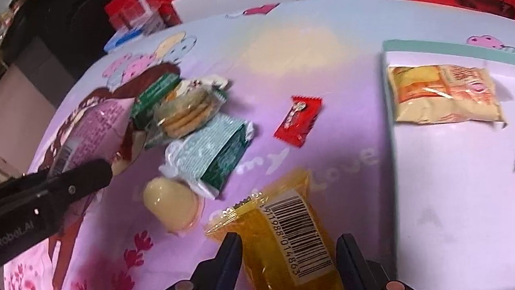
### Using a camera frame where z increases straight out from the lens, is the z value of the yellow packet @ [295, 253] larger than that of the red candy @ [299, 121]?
no

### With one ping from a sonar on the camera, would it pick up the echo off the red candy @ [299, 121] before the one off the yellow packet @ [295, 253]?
no

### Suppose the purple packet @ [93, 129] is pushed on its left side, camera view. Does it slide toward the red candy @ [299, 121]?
yes

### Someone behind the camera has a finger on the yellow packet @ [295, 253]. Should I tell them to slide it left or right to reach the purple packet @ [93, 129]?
left

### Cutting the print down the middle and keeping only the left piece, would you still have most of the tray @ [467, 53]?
no

